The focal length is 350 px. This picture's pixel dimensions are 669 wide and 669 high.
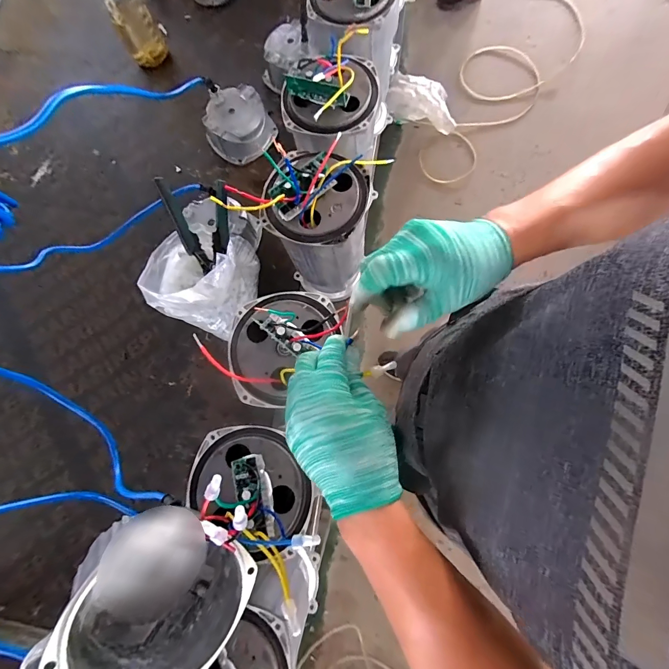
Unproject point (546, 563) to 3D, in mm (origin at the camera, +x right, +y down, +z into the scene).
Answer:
(117, 126, 194)

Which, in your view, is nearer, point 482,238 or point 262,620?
point 482,238

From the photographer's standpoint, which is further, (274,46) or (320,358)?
(274,46)

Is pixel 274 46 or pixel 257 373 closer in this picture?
pixel 257 373

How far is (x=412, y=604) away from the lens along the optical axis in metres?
0.257

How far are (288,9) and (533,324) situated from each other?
3.460 feet

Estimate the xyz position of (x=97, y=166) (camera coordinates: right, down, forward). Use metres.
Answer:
(-0.522, -0.371, 0.772)

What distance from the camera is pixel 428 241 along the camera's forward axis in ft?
0.922

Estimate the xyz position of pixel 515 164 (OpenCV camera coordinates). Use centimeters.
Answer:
(86.3, -81.2, 167.3)

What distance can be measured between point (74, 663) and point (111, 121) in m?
0.963

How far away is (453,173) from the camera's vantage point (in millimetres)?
1644

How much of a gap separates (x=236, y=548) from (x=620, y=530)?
27.8 cm

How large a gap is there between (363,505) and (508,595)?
0.105 metres

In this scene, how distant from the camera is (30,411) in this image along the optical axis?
25.54 inches

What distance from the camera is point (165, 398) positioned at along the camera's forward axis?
25.02 inches

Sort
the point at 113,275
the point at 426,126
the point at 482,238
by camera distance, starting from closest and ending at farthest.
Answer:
the point at 482,238 → the point at 113,275 → the point at 426,126

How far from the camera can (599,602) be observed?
0.538 feet

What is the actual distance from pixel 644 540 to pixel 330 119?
512mm

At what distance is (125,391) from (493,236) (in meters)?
0.650

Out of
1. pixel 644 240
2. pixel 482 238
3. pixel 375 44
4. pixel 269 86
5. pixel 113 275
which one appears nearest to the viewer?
pixel 644 240

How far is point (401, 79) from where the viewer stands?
1487 mm

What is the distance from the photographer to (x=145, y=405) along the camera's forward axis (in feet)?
2.069

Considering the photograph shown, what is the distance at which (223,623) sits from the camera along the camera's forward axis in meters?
0.308
